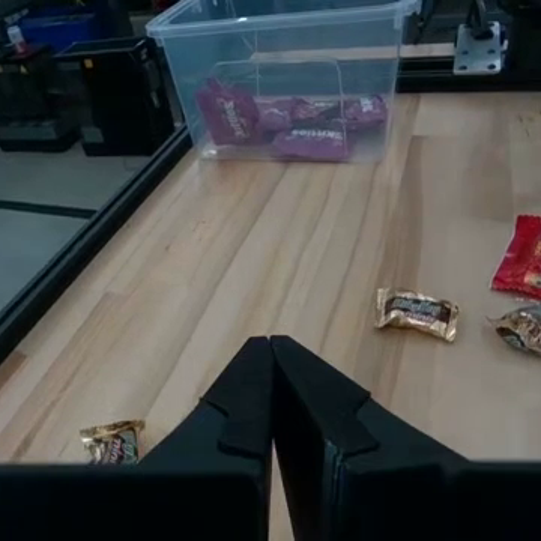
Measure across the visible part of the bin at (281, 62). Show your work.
Physical size ≈ 21.7 cm
Edges: (175, 80), (395, 80)
Size in pixels = 395 - 175 = 220 px
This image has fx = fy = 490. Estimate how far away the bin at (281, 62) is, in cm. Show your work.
Distance = focal length × physical size / size in pixels = 490 × 21.7 / 220 = 48.3 cm
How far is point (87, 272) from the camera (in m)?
0.43
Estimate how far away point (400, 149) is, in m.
0.50
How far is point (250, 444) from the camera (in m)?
0.06
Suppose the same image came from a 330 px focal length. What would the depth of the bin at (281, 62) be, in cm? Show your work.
Distance = focal length × physical size / size in pixels = 330 × 21.7 / 220 = 32.5 cm
